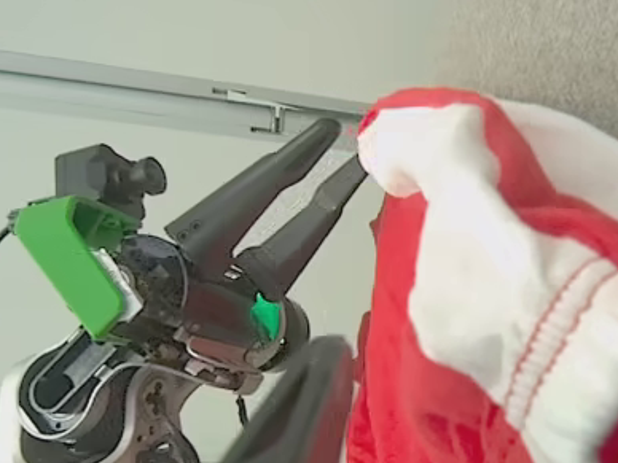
Distance between the surface at (77,126) and the surface at (606,255) please
Measure in cm. Number only. Answer: 81.6
In terms of depth, which comes first from the camera: the surface at (93,124) or the surface at (497,26)? Answer: surface at (497,26)
the depth at the surface at (500,58) (cm)? Number only. Answer: 25.9
The surface at (77,126): less than 50 cm from camera? (yes/no) Answer: No
Of the surface at (64,129) and the surface at (606,255), which one is farther from the camera? Answer: surface at (64,129)
I'd like to know the distance between the surface at (500,58) and the surface at (365,80). Measure in cm. Number only. Answer: 58.0
What's the distance to the surface at (365,80) from the camera position (cm)? Number only. Answer: 83.1
